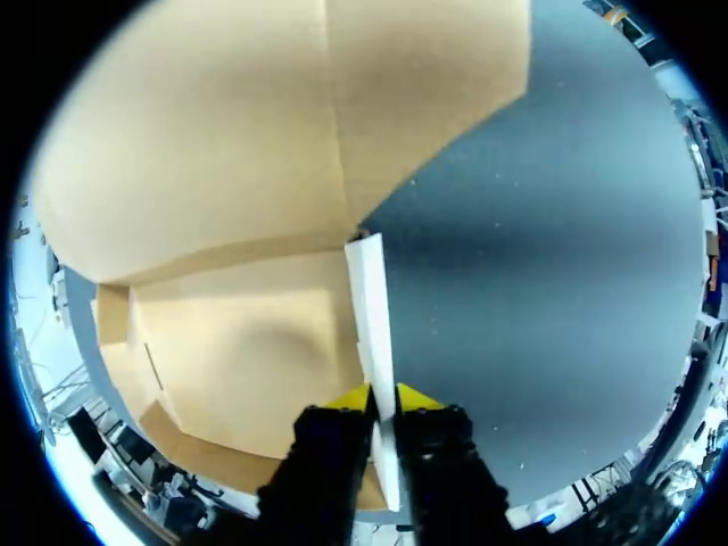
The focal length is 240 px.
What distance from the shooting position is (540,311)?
0.10 meters

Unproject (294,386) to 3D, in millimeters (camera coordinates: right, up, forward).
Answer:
(-47, -51, 117)

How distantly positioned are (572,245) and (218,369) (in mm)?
216

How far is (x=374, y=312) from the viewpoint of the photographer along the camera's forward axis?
7.8 centimetres

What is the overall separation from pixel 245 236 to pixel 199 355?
3.43 inches

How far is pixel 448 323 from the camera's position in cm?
10.7

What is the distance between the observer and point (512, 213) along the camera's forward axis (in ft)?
0.32

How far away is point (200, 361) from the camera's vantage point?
11.6 centimetres

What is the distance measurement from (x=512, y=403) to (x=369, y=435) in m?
0.09

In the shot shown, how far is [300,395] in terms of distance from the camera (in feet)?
0.39

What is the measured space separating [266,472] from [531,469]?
0.683ft

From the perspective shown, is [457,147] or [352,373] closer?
[457,147]

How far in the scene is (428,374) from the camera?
0.11 meters

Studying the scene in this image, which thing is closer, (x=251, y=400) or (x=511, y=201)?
(x=511, y=201)

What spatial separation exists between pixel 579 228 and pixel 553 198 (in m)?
0.02

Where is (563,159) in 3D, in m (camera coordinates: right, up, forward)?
(0.101, 0.073, 0.087)

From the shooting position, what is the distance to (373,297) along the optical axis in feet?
0.25

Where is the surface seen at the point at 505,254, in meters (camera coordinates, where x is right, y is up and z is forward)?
(0.058, 0.018, 0.100)

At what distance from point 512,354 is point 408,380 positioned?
0.06 m

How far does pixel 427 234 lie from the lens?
0.10 metres

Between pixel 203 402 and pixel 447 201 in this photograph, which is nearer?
pixel 447 201
